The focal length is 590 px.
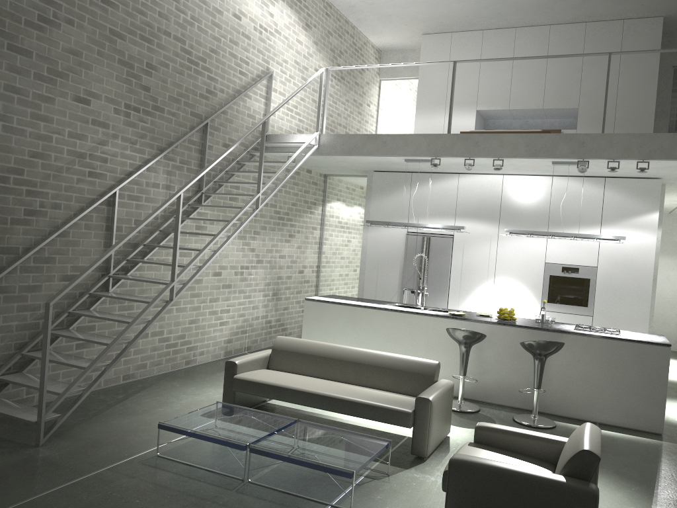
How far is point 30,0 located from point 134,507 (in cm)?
435

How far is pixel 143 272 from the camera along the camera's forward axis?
22.1ft

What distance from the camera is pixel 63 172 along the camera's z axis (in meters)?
5.63

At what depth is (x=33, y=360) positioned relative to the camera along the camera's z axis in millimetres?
5436

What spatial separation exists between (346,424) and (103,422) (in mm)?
2240

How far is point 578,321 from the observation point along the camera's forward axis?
8348mm

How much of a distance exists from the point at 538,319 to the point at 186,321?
175 inches

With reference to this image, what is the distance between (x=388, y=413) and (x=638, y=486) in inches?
82.1

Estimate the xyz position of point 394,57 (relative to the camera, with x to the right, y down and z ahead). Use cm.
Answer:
(121, -424, 1265)

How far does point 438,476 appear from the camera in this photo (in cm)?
461

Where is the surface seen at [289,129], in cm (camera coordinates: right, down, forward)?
(-79, -200, 945)

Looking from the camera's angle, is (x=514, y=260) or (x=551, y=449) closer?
(x=551, y=449)

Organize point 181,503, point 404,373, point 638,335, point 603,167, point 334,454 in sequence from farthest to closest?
point 603,167 > point 638,335 > point 404,373 > point 334,454 > point 181,503

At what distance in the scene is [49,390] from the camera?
4.82 m

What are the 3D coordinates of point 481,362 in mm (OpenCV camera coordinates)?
(1716, 1296, 7030)

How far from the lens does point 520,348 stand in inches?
270

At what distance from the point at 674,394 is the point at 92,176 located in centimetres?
817

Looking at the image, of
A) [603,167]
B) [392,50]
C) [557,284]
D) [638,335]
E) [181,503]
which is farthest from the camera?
[392,50]

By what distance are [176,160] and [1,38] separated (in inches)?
94.1

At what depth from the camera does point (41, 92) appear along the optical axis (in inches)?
210

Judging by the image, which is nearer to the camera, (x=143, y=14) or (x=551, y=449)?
(x=551, y=449)

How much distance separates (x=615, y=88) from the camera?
399 inches

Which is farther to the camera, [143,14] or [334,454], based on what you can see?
[143,14]
